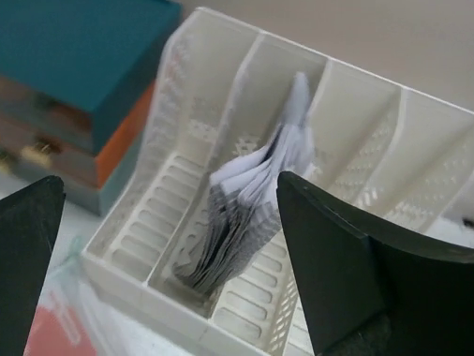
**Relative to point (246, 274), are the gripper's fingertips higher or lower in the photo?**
higher

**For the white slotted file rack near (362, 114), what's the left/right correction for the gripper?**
20.9 cm right

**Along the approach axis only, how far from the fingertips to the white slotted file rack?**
20.0 cm

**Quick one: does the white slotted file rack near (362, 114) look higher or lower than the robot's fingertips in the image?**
higher

